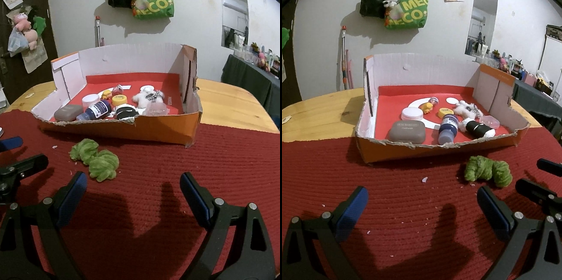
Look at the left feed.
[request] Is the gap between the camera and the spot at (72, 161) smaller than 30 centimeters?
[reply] yes
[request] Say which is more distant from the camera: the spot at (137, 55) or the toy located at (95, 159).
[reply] The spot at (137, 55) is farther.
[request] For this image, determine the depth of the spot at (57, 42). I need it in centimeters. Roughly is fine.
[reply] Somewhere near 99 centimeters.
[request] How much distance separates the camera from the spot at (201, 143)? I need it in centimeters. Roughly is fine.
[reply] 18 centimeters from the camera.
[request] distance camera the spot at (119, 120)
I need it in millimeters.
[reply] I'd say 139 millimeters.
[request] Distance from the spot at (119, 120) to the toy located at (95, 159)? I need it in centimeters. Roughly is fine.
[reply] Estimated: 5 centimeters.
